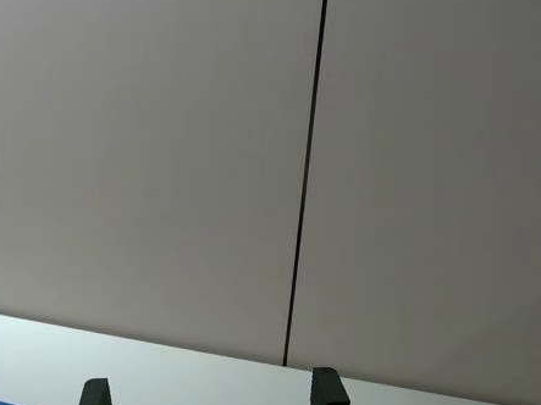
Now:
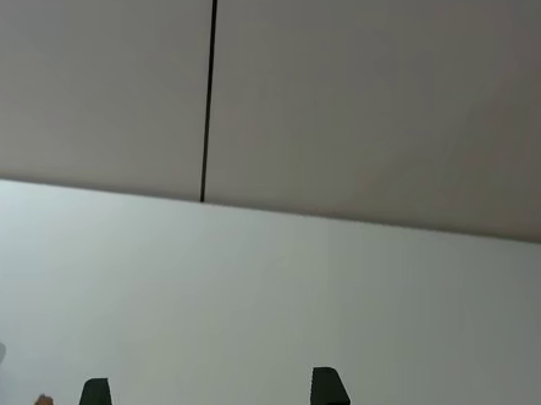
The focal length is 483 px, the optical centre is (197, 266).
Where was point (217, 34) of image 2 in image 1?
[304, 231]
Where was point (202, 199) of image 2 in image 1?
[284, 363]
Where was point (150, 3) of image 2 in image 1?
[249, 207]
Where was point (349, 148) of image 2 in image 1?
[423, 327]
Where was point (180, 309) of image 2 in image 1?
out of view
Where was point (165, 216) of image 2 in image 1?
[251, 379]
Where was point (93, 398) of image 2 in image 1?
on the gripper
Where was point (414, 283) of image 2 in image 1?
out of view
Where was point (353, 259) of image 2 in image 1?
out of view
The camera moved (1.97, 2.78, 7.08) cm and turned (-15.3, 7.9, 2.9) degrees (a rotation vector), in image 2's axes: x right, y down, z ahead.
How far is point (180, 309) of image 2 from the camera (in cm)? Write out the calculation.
In image 1: out of view, so can't triangulate
Estimated depth ≈ 38.3 cm
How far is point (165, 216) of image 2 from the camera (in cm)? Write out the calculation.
In image 1: (251, 379)
Lens distortion: small
With the camera's turn undone = (251, 379) rotated by (15.3, -7.9, -2.9) degrees = (186, 246)
Disparity in y = 246 - 216 = 30 px
Pixels from centre = 246 - 266 = -20 px
Depth = (focal length × move down - pixels from centre × move ahead) / disparity = (483 × 2.78 - (-20) × 7.08) / 30 = (1342.74 - (-141.6)) / 30 = 1484.34 / 30 = 49.5 cm
